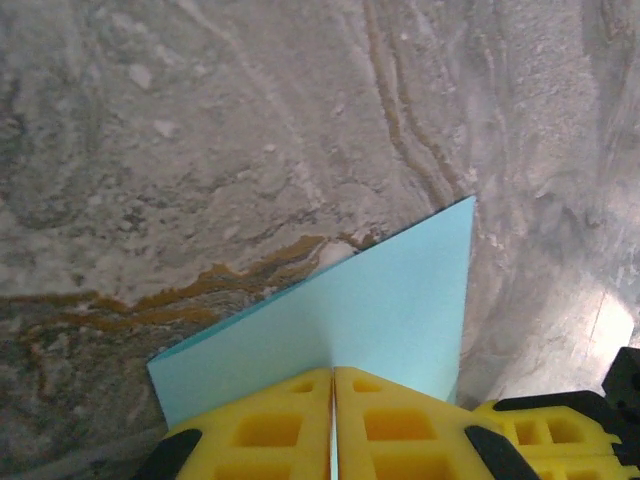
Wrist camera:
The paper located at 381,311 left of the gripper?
no
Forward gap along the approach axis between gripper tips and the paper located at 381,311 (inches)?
0.6 inches
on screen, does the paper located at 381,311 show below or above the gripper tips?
above
